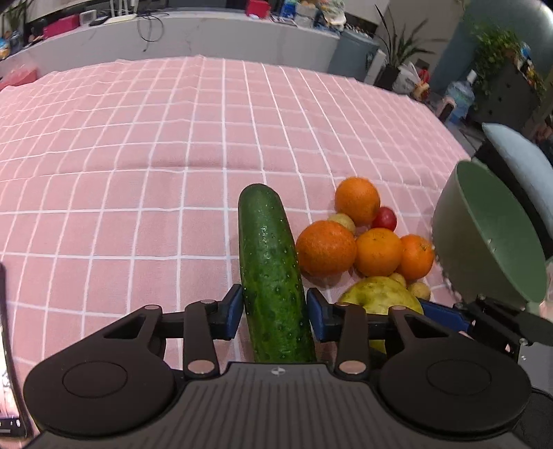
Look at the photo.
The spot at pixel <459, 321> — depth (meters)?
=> 0.139 m.
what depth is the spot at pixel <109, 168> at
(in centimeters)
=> 22.1 cm.
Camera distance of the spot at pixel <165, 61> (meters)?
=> 0.389 m.
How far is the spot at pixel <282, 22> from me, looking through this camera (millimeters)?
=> 1217 mm.
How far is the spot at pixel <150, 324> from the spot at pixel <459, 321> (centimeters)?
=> 18.5 cm.
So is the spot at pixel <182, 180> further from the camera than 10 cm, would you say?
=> Yes.
